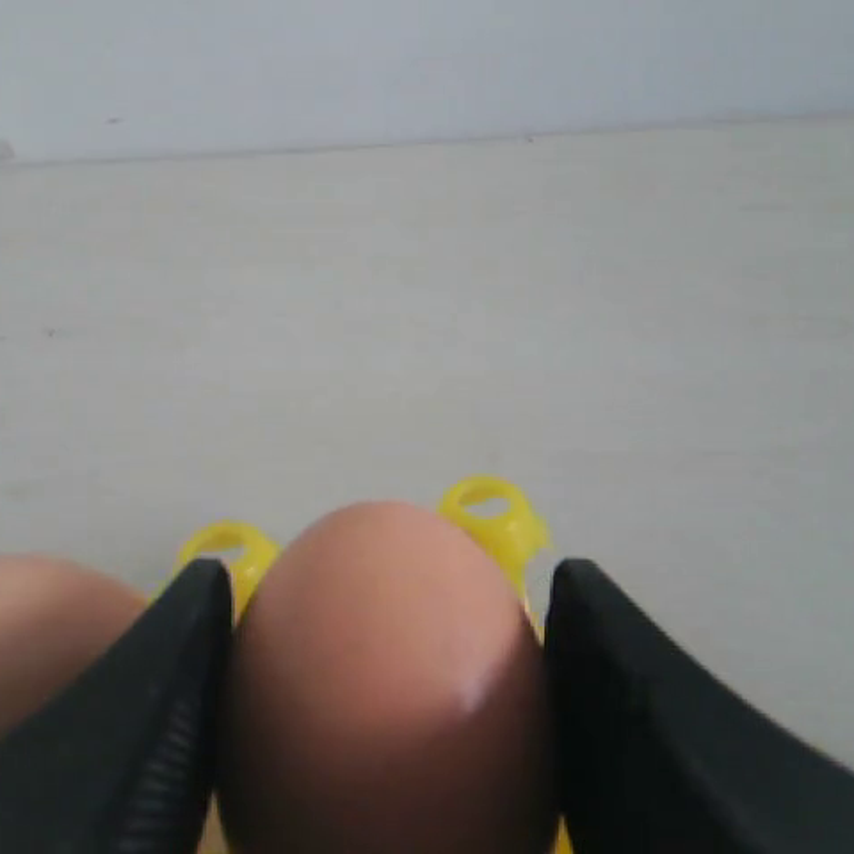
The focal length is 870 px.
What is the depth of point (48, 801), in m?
0.07
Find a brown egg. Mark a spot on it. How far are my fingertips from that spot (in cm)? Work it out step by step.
Where the fingertips would meet: pixel (393, 622), depth ≈ 12.0 cm
Brown egg: pixel (386, 719), depth ≈ 9.0 cm
Forward = object depth − fingertip depth = 9.0 − 12.0 = -3.0 cm
Right of the fingertips ≈ -0.1 cm
Down from the fingertips ≈ 0.2 cm
Distance = √(forward² + right² + down²) = √((-3.0)² + (-0.1)² + 0.2²) = 3.0 cm
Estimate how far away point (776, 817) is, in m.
0.07
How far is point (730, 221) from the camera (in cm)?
28.5
